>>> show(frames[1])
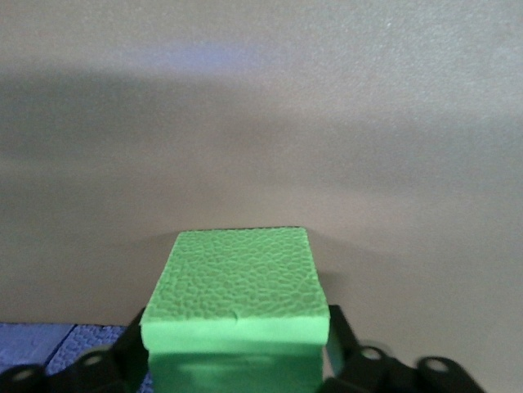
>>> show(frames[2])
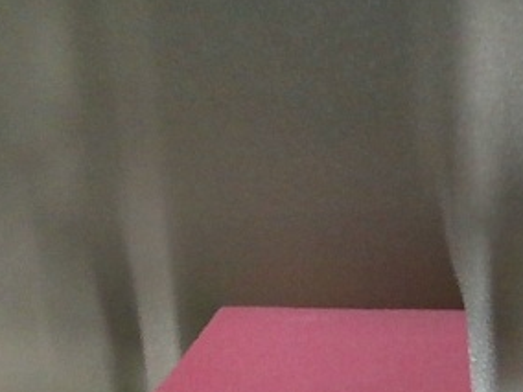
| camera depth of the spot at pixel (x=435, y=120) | 157 mm |
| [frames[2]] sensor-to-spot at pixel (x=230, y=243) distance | 174 mm |
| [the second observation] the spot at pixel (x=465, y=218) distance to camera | 159 mm |
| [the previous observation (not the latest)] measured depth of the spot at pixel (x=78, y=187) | 144 mm |
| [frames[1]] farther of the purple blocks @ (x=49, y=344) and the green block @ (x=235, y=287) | the purple blocks |
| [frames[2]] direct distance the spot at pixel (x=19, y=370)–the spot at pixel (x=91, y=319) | 26 mm |
